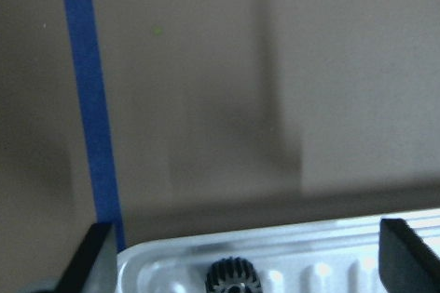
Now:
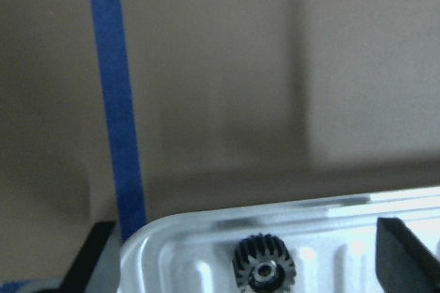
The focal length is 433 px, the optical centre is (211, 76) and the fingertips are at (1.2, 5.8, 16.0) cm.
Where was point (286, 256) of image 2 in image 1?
[254, 278]
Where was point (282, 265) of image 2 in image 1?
[250, 286]
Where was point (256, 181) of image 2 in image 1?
[228, 210]
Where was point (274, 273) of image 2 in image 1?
out of view
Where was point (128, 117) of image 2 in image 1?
[107, 151]
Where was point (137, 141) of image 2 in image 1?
[115, 173]
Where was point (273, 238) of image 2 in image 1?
[242, 261]
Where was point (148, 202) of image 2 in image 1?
[127, 230]
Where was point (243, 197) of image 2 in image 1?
[216, 225]
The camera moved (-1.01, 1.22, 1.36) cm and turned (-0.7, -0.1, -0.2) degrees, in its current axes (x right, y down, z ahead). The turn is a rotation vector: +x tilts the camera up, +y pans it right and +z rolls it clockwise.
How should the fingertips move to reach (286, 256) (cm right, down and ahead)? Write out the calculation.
Same point in image 1: (254, 278)
Lens distortion: small
With the camera's turn undone = (254, 278) rotated by (0.7, 0.1, 0.2) degrees = (254, 272)
Shift in x = 254 − 286 = -32 px
Pixels from centre = 254 − 211 = 43 px
Depth = (focal length × move right − pixels from centre × move ahead) / shift = (433 × (-1.01) − 43 × 1.36) / (-32) = (-437.33 − 58.48) / (-32) = -495.81 / (-32) = 15.5 cm
Right of the camera = (x − centre x) × depth / focal length = (286 − 211) × 15.5 / 433 = 2.7 cm
Down from the camera = (y − centre y) × depth / focal length = (256 − 76) × 15.5 / 433 = 6.4 cm
From the fingertips = (right, down, depth) − fingertips = (2.7, 6.4, 15.5) − (1.2, 5.8, 16.0) = (1.5, 0.6, -0.5) cm
If I closed now, would that point be between the fingertips? yes
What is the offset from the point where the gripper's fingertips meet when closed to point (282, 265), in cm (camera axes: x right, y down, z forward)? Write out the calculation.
Same point in image 1: (250, 286)
Lens distortion: small
With the camera's turn undone = (250, 286) rotated by (0.7, 0.1, 0.2) degrees = (250, 280)
Shift in x = 250 − 282 = -32 px
Pixels from centre = 250 − 211 = 39 px
Depth = (focal length × move right − pixels from centre × move ahead) / shift = (433 × (-1.01) − 39 × 1.36) / (-32) = (-437.33 − 53.04) / (-32) = -490.37 / (-32) = 15.3 cm
Right of the camera = (x − centre x) × depth / focal length = (282 − 211) × 15.3 / 433 = 2.5 cm
Down from the camera = (y − centre y) × depth / focal length = (265 − 76) × 15.3 / 433 = 6.7 cm
From the fingertips = (right, down, depth) − fingertips = (2.5, 6.7, 15.3) − (1.2, 5.8, 16.0) = (1.3, 0.9, -0.7) cm
If I closed now, would that point be between the fingertips? yes
